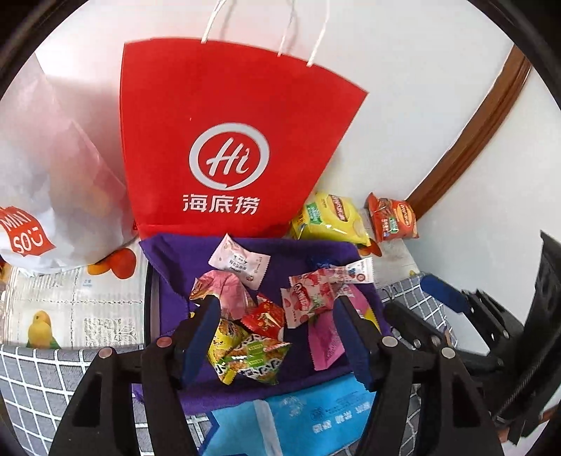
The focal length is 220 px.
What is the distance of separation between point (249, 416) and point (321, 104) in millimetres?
345

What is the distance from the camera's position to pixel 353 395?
0.620 feet

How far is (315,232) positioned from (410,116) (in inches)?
12.52

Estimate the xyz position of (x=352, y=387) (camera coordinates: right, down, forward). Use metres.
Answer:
(0.087, 0.163, 0.195)

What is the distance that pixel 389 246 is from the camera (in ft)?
1.601

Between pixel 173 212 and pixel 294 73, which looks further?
pixel 173 212

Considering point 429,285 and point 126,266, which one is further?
point 126,266

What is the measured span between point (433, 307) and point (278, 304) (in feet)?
1.321

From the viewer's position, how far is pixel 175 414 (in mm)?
43

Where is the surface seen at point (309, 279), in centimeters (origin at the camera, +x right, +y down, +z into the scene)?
(4.5, 4.8, 28.8)

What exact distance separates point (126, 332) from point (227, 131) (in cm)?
25.5

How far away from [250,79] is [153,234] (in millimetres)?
225

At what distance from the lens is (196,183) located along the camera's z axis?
0.222 metres

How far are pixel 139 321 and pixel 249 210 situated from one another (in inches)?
8.01

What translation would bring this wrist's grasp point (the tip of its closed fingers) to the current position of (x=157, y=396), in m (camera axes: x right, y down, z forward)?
(-0.037, 0.013, -0.083)

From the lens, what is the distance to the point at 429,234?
0.549 m

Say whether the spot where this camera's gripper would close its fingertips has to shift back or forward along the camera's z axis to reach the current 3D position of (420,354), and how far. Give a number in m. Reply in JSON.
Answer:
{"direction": "back", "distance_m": 0.062}

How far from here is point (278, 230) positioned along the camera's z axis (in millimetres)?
325

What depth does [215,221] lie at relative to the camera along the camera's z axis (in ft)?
0.910

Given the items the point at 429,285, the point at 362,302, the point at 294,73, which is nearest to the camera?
the point at 294,73

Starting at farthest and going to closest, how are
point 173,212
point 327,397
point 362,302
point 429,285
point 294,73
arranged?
point 362,302
point 173,212
point 327,397
point 429,285
point 294,73

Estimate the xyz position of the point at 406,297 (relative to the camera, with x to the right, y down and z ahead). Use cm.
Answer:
(27.6, 11.4, 38.8)

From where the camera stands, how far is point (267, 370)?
0.634ft

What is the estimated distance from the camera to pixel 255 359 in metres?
0.188

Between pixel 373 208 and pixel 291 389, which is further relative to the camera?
pixel 373 208

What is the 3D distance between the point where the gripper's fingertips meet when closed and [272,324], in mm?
125

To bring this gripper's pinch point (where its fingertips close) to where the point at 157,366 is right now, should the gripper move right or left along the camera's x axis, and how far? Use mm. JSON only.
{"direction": "left", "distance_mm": 43}
